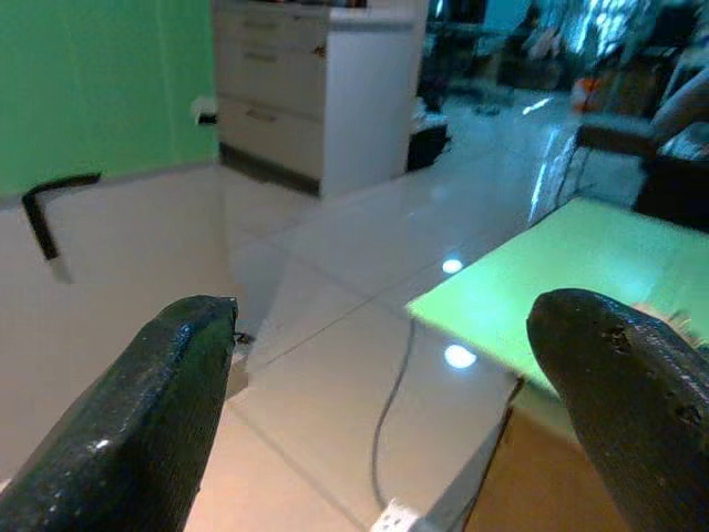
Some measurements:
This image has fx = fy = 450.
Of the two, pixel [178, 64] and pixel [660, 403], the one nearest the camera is pixel [660, 403].
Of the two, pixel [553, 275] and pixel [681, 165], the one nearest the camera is pixel [553, 275].
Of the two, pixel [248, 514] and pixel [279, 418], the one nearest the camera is pixel [248, 514].
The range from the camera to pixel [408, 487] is 84.0 cm.
